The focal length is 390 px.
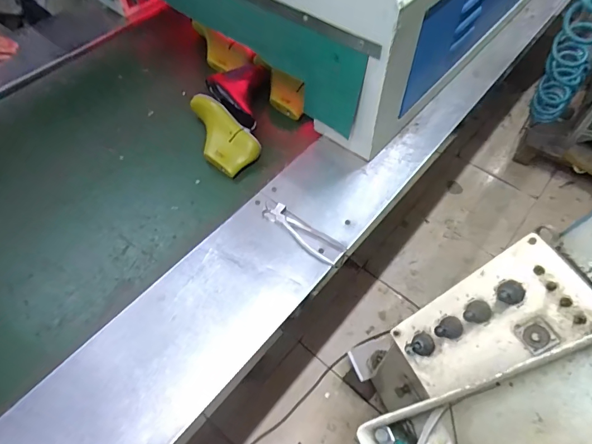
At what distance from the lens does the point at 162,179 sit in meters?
0.95

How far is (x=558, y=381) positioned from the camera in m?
0.59

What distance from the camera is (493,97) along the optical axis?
2106 mm

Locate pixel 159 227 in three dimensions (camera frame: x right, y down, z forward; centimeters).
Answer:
(-30.1, 1.3, 86.2)

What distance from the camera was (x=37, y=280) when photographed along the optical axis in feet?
2.77

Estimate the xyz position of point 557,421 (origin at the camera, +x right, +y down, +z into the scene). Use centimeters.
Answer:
(38.1, 29.2, 59.0)

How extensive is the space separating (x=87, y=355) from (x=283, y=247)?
40.4 centimetres

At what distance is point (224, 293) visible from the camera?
2.407 ft

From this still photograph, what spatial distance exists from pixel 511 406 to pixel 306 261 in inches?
15.98

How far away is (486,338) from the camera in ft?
2.42

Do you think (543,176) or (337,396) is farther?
(543,176)

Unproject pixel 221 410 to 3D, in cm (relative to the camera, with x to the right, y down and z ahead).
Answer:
(-24.9, 62.9, 131.2)

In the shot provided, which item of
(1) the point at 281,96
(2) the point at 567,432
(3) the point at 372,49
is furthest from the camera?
(1) the point at 281,96

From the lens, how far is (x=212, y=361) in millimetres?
662

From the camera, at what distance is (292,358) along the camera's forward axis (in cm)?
141.7

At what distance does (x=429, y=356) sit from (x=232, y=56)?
974mm

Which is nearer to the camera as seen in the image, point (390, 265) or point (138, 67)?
point (138, 67)

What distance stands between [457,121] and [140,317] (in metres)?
0.88

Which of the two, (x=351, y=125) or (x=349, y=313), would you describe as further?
(x=349, y=313)

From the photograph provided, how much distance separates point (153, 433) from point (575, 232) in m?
0.92

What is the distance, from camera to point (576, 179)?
1959mm

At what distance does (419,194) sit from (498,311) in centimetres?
125.0

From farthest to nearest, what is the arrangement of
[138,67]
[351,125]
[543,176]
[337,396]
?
[543,176], [337,396], [138,67], [351,125]
